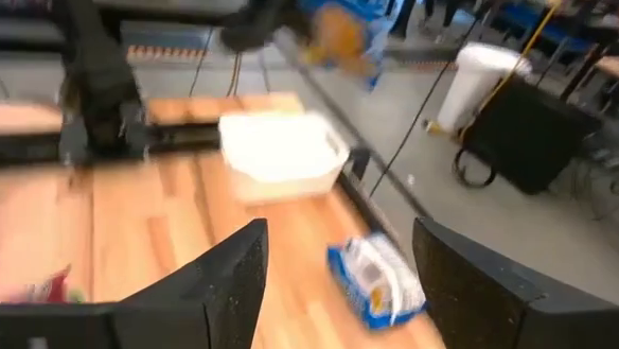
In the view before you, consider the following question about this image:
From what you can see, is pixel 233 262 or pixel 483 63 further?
pixel 483 63

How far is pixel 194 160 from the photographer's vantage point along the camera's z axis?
0.597 meters

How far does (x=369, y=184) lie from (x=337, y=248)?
156.3 cm

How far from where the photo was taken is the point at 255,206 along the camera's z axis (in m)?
0.550

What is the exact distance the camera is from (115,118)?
0.523 metres

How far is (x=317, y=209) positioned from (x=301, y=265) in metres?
0.116

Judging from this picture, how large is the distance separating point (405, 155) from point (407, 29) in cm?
302.2

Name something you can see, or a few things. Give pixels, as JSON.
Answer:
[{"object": "blue packet", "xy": [341, 28]}]

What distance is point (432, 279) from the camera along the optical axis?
0.301 ft

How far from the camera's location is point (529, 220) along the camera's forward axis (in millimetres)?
2077

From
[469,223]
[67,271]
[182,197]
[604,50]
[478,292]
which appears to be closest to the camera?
[478,292]

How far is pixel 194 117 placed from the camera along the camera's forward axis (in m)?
0.683

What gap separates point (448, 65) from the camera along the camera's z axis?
386.0cm

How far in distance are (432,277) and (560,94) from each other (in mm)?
2766

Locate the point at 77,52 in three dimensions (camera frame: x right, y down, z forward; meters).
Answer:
(-0.302, -0.159, 0.444)

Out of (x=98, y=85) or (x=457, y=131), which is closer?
(x=98, y=85)

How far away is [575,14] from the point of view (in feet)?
7.660

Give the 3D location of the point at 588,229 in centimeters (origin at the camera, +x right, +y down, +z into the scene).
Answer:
(175.7, 34.6, 212.9)
